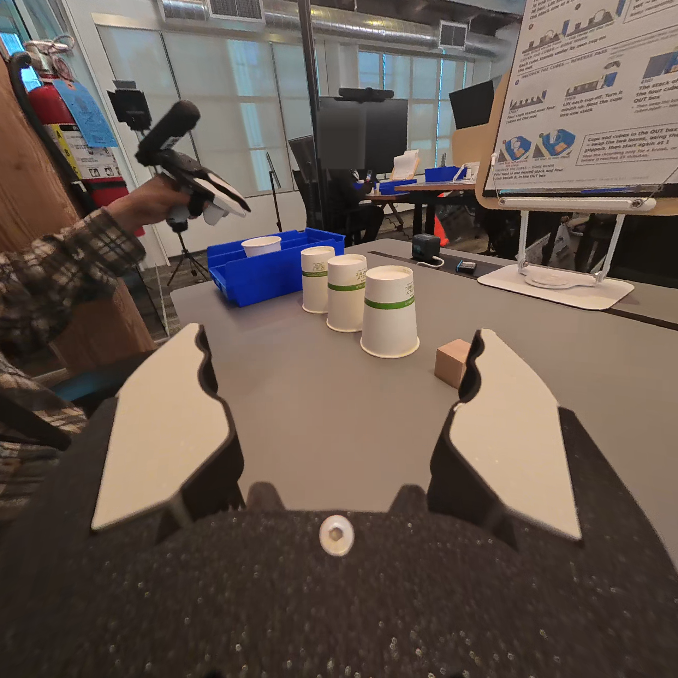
measured depth of the grey table located at (x=330, y=422) (metres)	0.308
viewer distance to pixel (x=479, y=151) (metres)	1.936
additional distance pixel (x=75, y=338) beyond pixel (x=675, y=43) (metres)	0.351
estimated depth of pixel (x=622, y=586) (metres)	0.047
lens-to-pixel (x=261, y=168) distance (metres)	4.843
